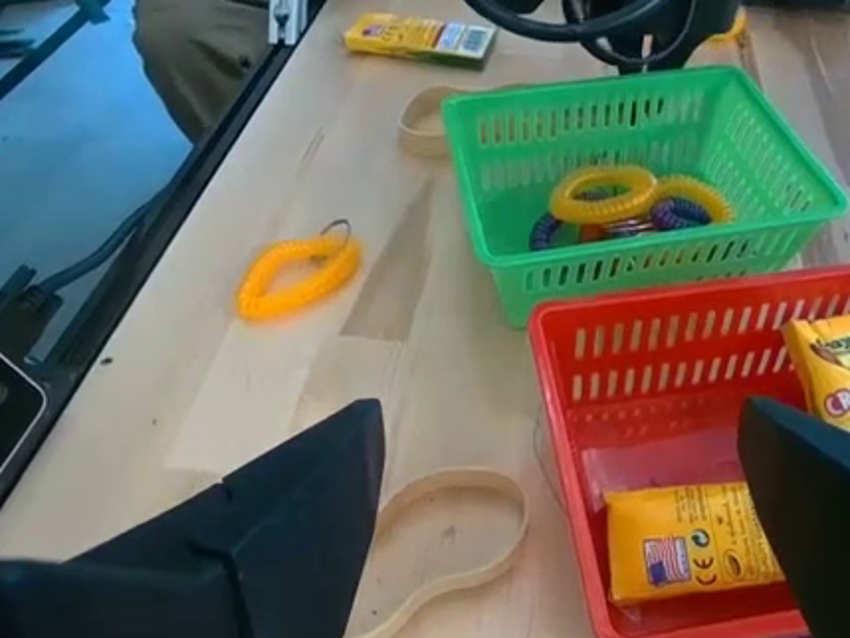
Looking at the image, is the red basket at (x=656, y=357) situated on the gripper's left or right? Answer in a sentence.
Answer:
Compared with the jaws, the red basket at (x=656, y=357) is off to the right.
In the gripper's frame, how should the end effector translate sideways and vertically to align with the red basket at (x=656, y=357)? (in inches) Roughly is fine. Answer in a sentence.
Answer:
The sideways and vertical offset from the gripper's axis to the red basket at (x=656, y=357) is 2 in right and 2 in down.
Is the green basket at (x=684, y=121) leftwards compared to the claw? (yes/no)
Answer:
no
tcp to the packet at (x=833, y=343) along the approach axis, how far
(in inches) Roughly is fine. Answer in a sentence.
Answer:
To be level with the packet at (x=833, y=343), the gripper must still advance 5 in.
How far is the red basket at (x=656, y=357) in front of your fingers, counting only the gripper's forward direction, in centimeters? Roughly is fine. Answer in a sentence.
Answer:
Along the tool axis, the red basket at (x=656, y=357) sits beyond the tool tip by 13 cm.
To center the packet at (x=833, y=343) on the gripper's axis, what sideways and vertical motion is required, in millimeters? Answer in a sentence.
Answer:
To center the packet at (x=833, y=343) on the tool axis, the gripper moves 104 mm right and 36 mm down.
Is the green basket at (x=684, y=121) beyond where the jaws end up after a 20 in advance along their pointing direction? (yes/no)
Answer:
no
